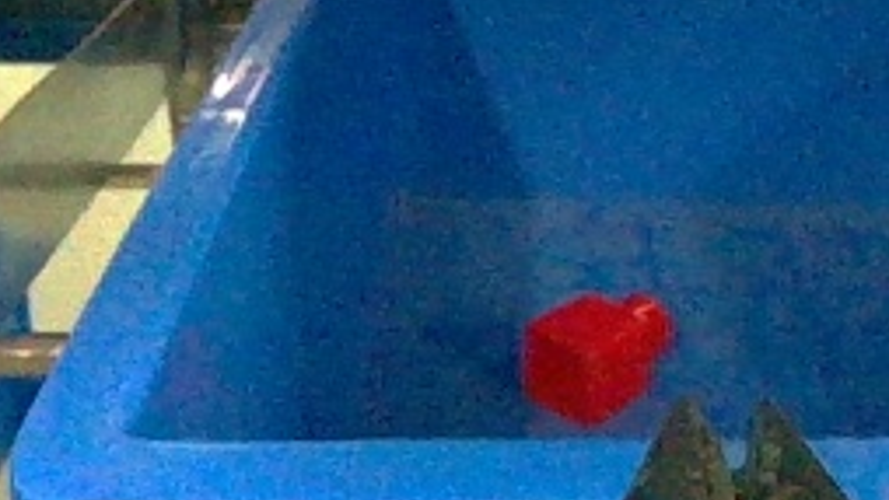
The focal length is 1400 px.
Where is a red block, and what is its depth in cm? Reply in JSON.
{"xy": [596, 358], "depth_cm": 51.0}
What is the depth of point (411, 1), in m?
0.63
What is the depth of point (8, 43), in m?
1.07
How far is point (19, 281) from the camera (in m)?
0.69
